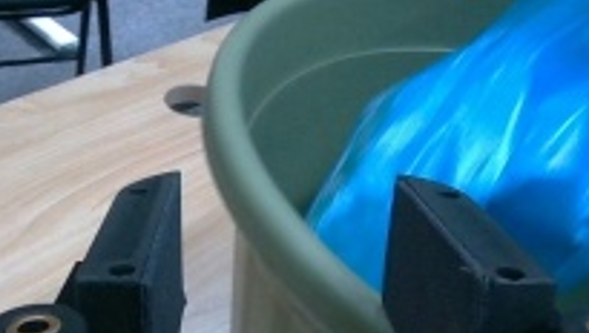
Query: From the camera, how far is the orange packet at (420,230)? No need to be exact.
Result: No orange packet in this image
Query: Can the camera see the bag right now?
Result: Yep
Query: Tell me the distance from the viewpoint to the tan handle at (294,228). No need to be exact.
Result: Not in the image
